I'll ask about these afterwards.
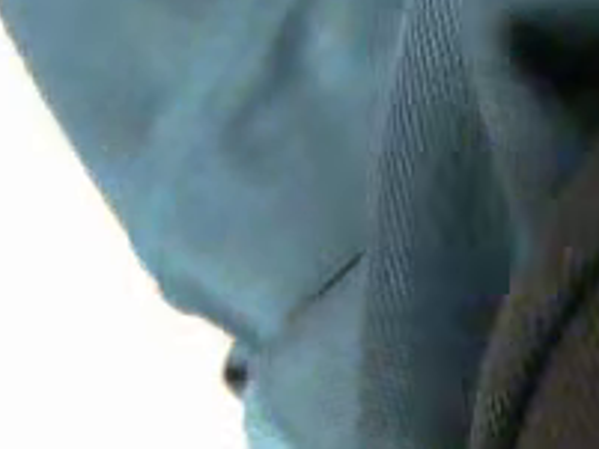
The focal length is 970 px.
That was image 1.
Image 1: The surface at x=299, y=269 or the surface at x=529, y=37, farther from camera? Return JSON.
{"answer": "surface at x=299, y=269"}
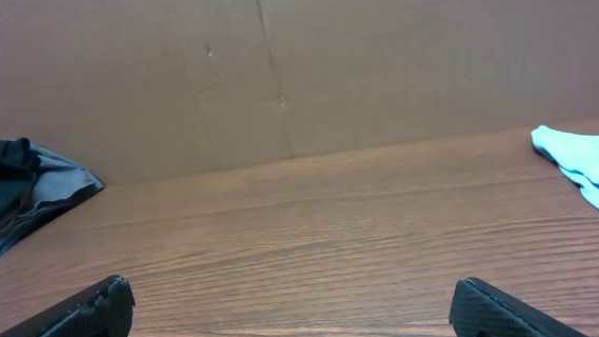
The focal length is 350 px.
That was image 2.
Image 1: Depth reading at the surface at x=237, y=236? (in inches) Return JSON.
{"answer_in": 8.2}
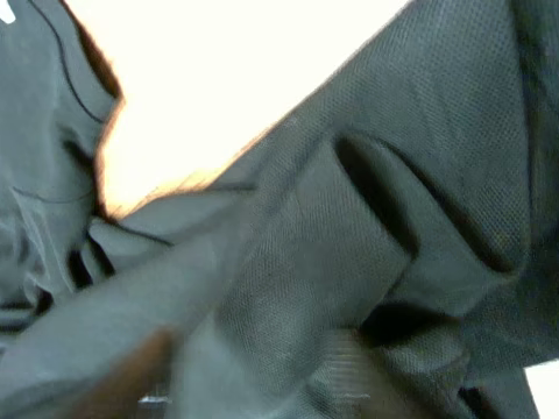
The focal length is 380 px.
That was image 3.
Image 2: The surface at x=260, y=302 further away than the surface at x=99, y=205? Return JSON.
{"answer": false}
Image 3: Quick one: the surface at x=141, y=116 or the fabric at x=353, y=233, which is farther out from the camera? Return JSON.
{"answer": "surface at x=141, y=116"}
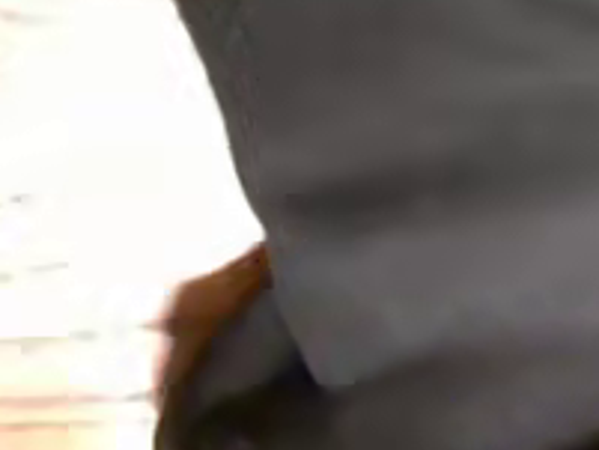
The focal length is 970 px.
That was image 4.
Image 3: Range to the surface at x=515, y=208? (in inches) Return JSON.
{"answer_in": 4.0}
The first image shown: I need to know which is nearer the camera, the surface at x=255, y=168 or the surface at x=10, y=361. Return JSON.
{"answer": "surface at x=255, y=168"}
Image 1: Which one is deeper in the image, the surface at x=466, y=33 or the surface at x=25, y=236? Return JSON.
{"answer": "surface at x=25, y=236"}
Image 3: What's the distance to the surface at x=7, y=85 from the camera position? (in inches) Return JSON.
{"answer_in": 8.4}
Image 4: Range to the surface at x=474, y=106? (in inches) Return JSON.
{"answer_in": 4.8}
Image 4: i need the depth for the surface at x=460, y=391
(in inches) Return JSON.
{"answer_in": 5.8}
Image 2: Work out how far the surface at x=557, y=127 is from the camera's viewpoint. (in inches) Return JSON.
{"answer_in": 22.0}
